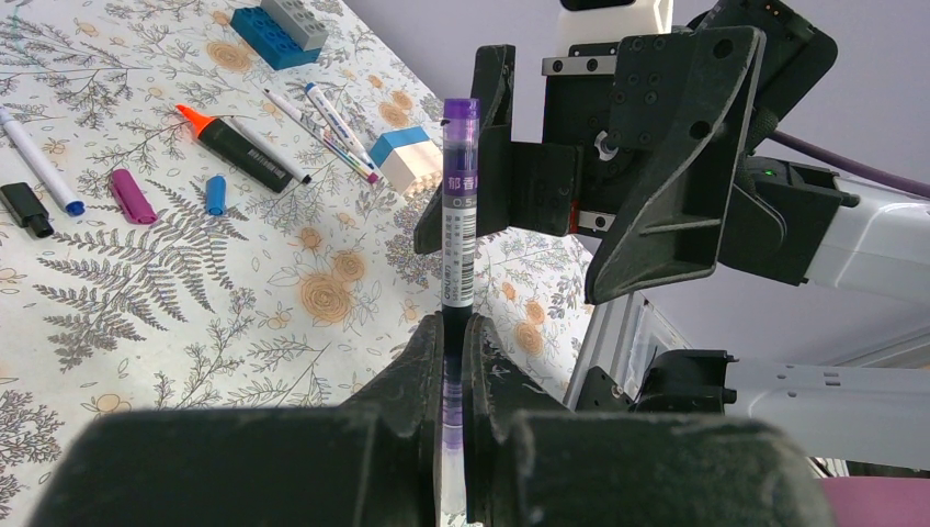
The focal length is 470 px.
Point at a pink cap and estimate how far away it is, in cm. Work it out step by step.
Pixel: (137, 209)
Endpoints: (114, 172), (146, 224)
Apparent size = √((146 - 114)² + (224 - 172)²) = 61 px
Real size ≈ 4.1 cm
Depth = focal length · real size / apparent size = 470 · 4.1 / 61 = 31.6 cm
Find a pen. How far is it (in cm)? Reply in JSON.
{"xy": [315, 93], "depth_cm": 48.7}
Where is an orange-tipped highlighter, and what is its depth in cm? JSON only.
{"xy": [214, 132], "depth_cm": 37.2}
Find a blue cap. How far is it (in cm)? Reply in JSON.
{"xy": [217, 181], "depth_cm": 35.7}
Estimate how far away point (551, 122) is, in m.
0.262
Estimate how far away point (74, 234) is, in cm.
28.7
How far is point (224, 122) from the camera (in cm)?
38.3
